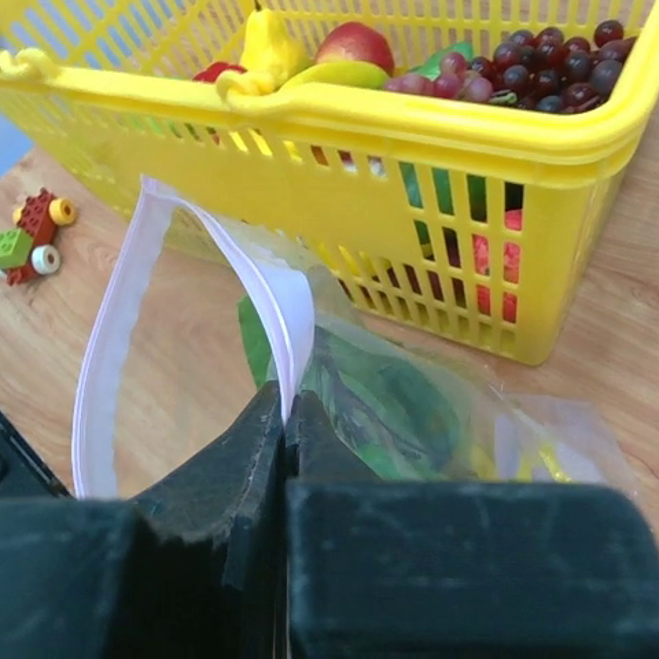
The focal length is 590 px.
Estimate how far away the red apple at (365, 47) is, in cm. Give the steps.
Real size ≈ 6.0 cm
Edges: (325, 40), (391, 52)
Size in pixels = sqrt((391 - 325)^2 + (52 - 40)^2) = 67 px
Depth = focal length * real size / size in pixels = 590 * 6.0 / 67 = 52.8 cm
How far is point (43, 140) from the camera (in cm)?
42.9
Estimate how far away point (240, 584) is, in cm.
6.5
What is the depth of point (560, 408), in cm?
37.7
